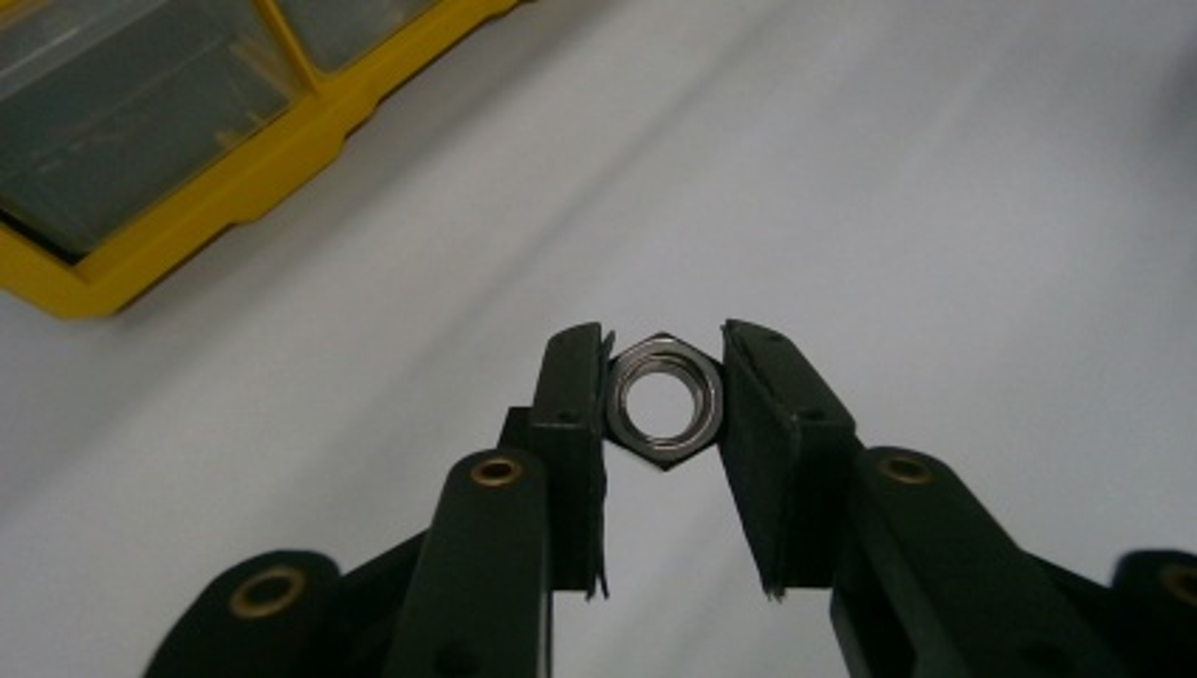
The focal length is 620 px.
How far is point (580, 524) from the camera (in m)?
0.077
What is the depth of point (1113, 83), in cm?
28.9
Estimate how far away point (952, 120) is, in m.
0.285
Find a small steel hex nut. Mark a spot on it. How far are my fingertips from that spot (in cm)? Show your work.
Where the fingertips would meet: pixel (652, 379), depth ≈ 11.4 cm
Small steel hex nut: pixel (662, 354), depth ≈ 9.4 cm
Ahead = object depth − fingertip depth = 9.4 − 11.4 = -2.0 cm
Right of the fingertips ≈ 0.0 cm
Down from the fingertips ≈ -0.5 cm
Distance = √(ahead² + right² + down²) = √((-2.0)² + 0.0² + (-0.5)²) = 2.1 cm
